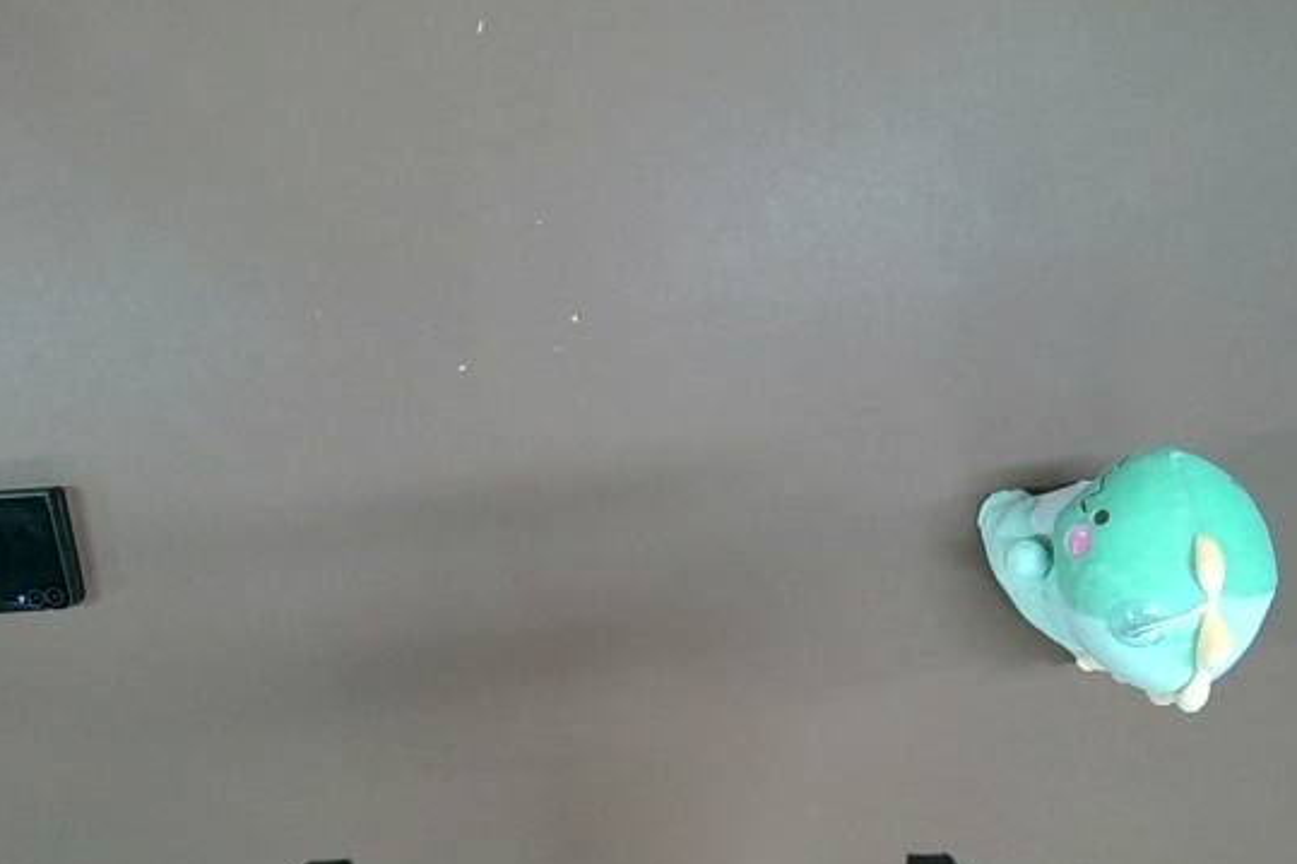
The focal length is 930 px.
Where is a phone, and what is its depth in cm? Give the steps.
Location: (18, 549)
Edge pixels: (4, 492), (28, 610)
Span in the image = sqrt((28 - 4)^2 + (610 - 492)^2) = 120 px
Actual span ≈ 8.2 cm
Distance = focal length * actual span / span in the image = 930 * 8.2 / 120 = 63.5 cm
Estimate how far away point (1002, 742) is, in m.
0.649
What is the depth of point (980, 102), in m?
0.561
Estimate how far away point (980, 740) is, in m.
0.649
